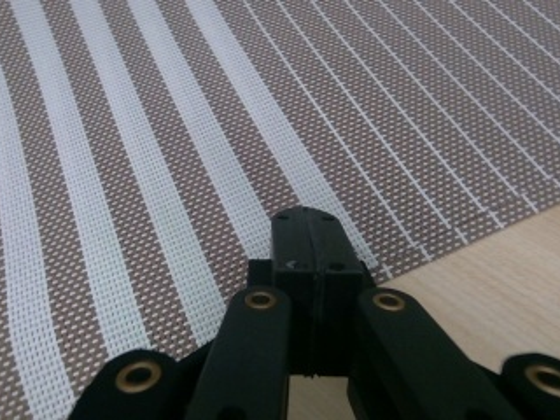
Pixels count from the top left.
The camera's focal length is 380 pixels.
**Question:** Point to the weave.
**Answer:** column 111, row 132

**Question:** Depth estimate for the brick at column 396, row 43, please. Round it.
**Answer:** There isn't a brick in this view.

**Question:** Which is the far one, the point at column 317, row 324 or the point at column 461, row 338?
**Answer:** Probably the point at column 461, row 338.

